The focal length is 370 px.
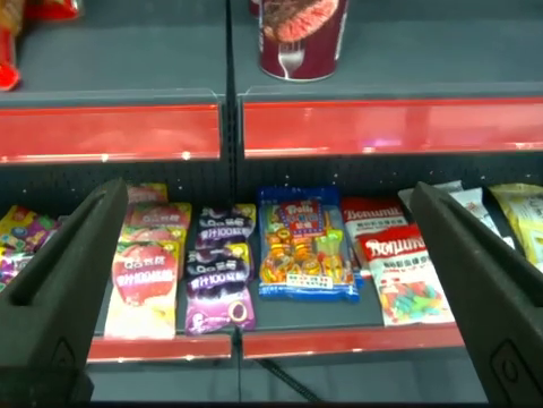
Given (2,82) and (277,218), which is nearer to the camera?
(2,82)

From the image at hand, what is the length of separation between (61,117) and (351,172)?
1.894 feet

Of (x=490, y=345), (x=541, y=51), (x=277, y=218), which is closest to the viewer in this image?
(x=490, y=345)

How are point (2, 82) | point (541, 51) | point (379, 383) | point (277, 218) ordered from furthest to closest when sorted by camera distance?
point (379, 383)
point (277, 218)
point (541, 51)
point (2, 82)

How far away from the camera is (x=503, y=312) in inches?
3.46

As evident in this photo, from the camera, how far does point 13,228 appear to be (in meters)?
0.649

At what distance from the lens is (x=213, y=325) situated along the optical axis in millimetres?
546

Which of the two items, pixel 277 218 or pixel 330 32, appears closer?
pixel 330 32

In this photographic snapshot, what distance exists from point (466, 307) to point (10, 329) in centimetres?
11.0

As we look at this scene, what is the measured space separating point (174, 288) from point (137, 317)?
70 millimetres

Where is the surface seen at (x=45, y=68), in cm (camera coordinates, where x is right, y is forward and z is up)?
(-18.5, 29.0, 11.1)

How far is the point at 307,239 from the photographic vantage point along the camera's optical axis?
0.639 meters

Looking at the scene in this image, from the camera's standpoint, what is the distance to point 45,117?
0.254 meters

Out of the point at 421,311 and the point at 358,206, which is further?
the point at 358,206

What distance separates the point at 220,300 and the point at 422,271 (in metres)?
0.334

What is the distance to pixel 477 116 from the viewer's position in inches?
11.21

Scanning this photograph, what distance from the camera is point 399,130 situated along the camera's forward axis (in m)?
0.281

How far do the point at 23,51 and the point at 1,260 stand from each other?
0.440 metres

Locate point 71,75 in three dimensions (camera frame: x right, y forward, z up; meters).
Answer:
(-0.158, 0.281, 0.102)

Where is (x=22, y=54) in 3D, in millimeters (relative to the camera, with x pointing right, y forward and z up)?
(-217, 306, 130)

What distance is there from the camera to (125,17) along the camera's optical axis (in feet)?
1.207

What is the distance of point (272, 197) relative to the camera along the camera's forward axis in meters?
0.696

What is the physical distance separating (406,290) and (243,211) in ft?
1.009
